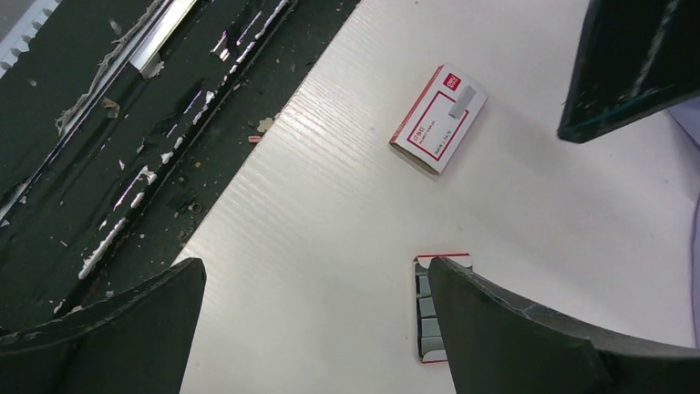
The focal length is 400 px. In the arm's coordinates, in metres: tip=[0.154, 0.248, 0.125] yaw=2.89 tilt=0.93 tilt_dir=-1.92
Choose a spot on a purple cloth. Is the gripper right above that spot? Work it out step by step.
Purple cloth: at (687, 113)
Going straight down, the gripper lands at: (294, 251)
Error right in the picture ~ 0.290 m
Error up in the picture ~ 0.100 m
Picture right, in the arm's axes = (cos(yaw), sin(yaw)) = (cos(2.89), sin(2.89)) = (-0.969, 0.249)
Picture up, in the arm's axes = (-sin(yaw), cos(yaw)) = (-0.249, -0.969)
Move = error right * picture right + error up * picture up = 0.290 * (-0.969, 0.249) + 0.100 * (-0.249, -0.969) = (-0.306, -0.025) m
New position = tip + move = (0.154, 0.248) + (-0.306, -0.025) = (-0.152, 0.223) m
Distance to move = sqrt((-0.306)**2 + (-0.025)**2) = 0.307 m
Lined up (within 0.02 m)? 0.307 >= 0.02, so no
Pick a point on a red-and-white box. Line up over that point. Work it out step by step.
Red-and-white box: at (430, 132)
Going straight down, the gripper lands at: (294, 251)
Error right in the picture ~ 0.092 m
Error up in the picture ~ 0.080 m
Picture right, in the arm's axes = (cos(yaw), sin(yaw)) = (cos(2.89), sin(2.89)) = (-0.969, 0.249)
Picture up, in the arm's axes = (-sin(yaw), cos(yaw)) = (-0.249, -0.969)
Move = error right * picture right + error up * picture up = 0.092 * (-0.969, 0.249) + 0.080 * (-0.249, -0.969) = (-0.109, -0.055) m
New position = tip + move = (0.154, 0.248) + (-0.109, -0.055) = (0.045, 0.193) m
Distance to move = sqrt((-0.109)**2 + (-0.055)**2) = 0.122 m
Lined up before moving (within 0.02 m)? 0.122 >= 0.02, so no
